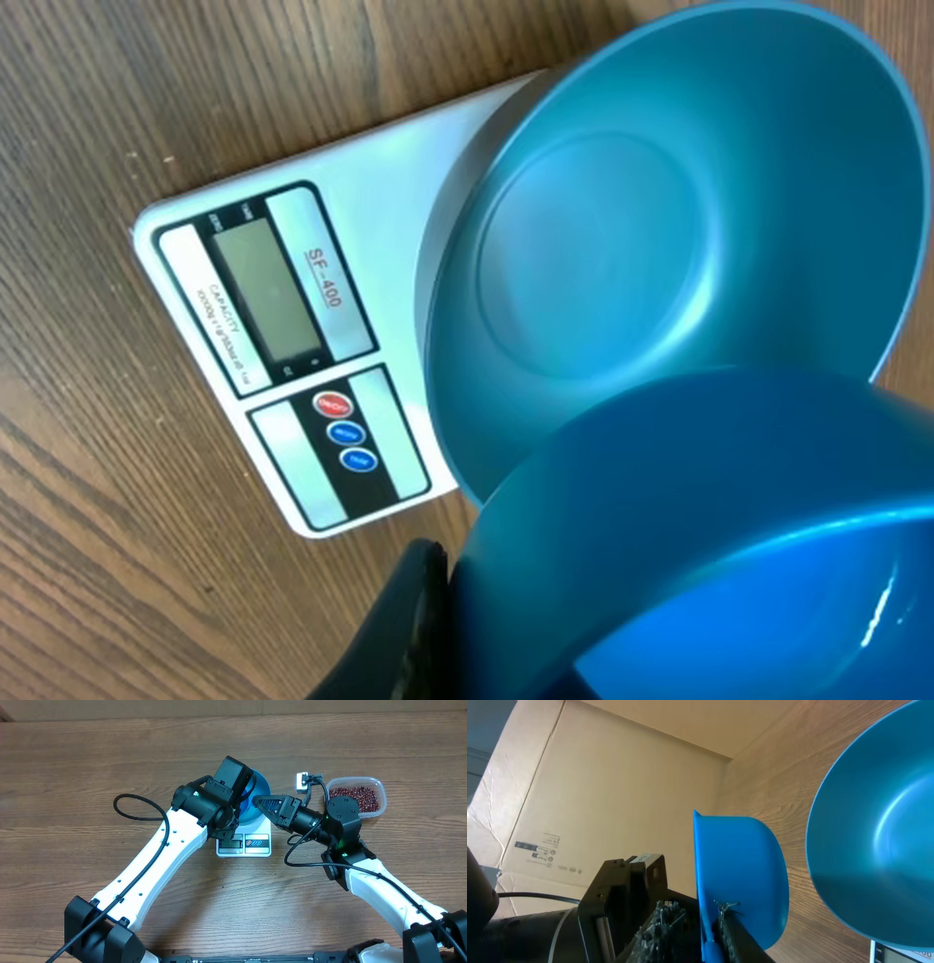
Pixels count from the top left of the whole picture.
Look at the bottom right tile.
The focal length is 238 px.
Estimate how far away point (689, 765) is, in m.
0.89
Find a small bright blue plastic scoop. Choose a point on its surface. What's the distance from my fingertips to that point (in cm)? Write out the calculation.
Where the fingertips would meet: at (698, 917), depth ~ 9.5 cm
Small bright blue plastic scoop: at (748, 875), depth ~ 11.1 cm
Forward = object depth - fingertip depth = 11.1 - 9.5 = 1.6 cm
Right of the fingertips ~ 2.4 cm
Down from the fingertips ~ -1.3 cm
Total distance = sqrt(forward**2 + right**2 + down**2) = sqrt(1.6**2 + 2.4**2 + (-1.3)**2) = 3.2 cm
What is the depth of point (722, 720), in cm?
68.2
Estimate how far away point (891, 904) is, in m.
0.19
